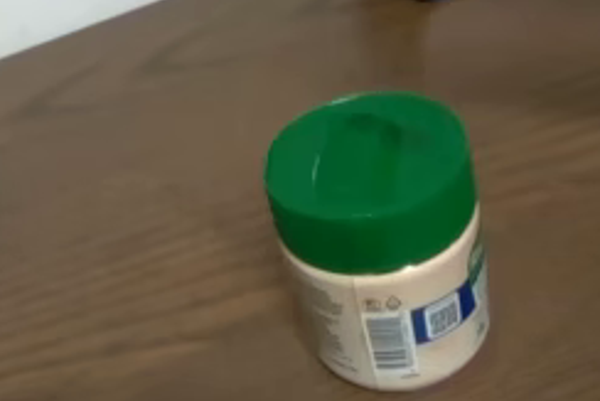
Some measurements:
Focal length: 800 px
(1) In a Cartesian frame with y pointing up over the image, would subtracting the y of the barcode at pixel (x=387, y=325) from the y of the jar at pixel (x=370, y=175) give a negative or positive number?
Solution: positive
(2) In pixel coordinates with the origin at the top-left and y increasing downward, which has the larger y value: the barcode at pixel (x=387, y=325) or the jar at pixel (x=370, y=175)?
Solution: the barcode
